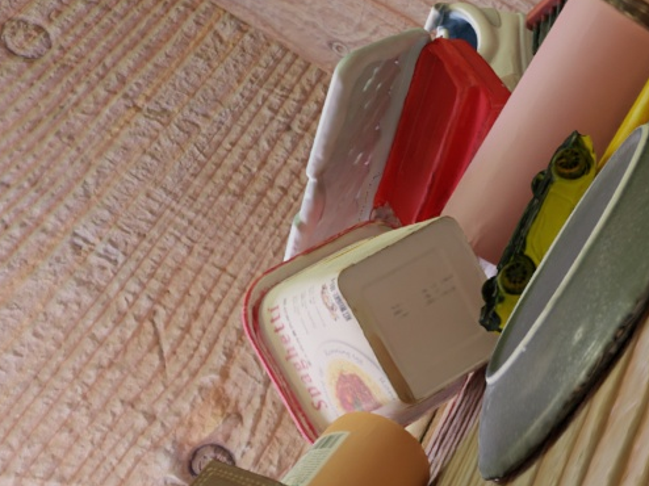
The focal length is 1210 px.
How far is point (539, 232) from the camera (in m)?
0.556
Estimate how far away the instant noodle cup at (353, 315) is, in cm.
65.2
